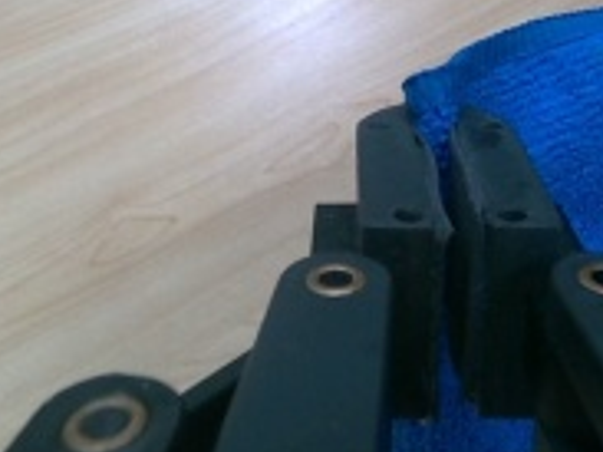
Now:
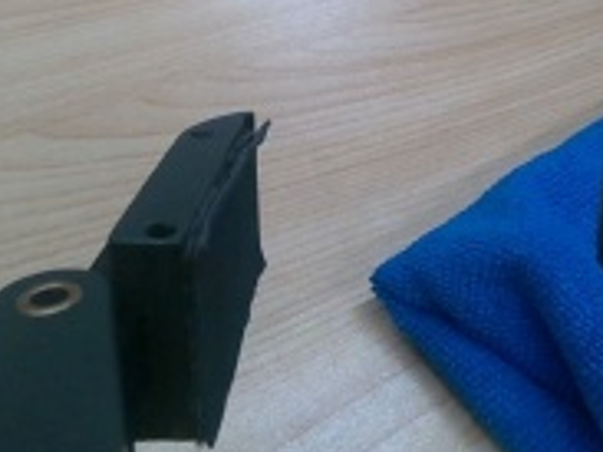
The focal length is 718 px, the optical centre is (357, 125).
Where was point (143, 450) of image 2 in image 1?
out of view
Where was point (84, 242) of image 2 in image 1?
out of view
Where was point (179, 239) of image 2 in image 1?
on the gripper
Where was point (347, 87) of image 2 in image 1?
hidden
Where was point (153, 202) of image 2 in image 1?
on the gripper
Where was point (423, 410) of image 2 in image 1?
out of view
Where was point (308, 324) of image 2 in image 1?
out of view
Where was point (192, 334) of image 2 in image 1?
on the gripper
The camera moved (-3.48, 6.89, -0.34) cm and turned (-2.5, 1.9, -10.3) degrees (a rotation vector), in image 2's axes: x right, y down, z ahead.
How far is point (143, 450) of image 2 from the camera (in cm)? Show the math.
Same point in image 1: out of view, so can't triangulate
Estimated depth ≈ 14.5 cm
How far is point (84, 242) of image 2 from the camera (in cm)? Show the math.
Same point in image 1: out of view, so can't triangulate
Estimated depth ≈ 17.3 cm
